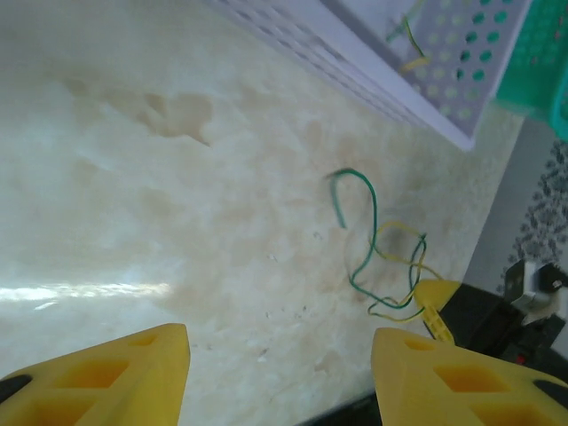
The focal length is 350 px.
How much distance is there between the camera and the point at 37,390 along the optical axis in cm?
6.0

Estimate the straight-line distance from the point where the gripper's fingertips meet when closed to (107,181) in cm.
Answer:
13.2

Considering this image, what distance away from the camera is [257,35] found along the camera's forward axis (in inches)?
8.02

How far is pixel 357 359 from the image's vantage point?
0.432 meters

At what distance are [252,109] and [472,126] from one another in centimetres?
16.6

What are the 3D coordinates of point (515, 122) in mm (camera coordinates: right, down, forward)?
(380, -150, 553)

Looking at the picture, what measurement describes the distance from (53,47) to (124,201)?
3.00 inches

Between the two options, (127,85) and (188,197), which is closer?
(127,85)

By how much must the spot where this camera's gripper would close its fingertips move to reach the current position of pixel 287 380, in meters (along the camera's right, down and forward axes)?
(0.009, 0.128, 0.250)

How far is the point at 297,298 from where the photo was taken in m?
0.313

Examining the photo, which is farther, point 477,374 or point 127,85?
point 127,85

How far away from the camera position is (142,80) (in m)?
0.174

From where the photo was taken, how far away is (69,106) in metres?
0.157

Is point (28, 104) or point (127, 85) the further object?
point (127, 85)

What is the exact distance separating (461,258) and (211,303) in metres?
0.482

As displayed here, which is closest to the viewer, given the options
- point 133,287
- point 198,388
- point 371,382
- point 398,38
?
point 133,287

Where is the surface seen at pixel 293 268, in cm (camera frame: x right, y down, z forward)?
(1.3, 4.4, 29.7)

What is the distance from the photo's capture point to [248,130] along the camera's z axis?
22.5 cm

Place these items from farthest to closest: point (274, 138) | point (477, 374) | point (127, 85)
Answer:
point (274, 138)
point (127, 85)
point (477, 374)

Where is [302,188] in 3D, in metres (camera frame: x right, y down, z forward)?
(0.019, -0.021, 0.274)

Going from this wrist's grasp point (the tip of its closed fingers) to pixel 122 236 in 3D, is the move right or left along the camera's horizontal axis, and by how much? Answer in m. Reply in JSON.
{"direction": "left", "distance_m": 0.086}

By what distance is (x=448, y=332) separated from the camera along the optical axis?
0.989 feet

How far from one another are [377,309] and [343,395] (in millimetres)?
120

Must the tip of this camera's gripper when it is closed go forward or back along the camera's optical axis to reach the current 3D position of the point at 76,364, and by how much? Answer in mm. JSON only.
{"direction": "back", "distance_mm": 23}

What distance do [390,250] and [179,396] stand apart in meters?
0.350

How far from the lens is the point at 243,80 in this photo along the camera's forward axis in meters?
0.211

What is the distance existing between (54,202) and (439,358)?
0.565 feet
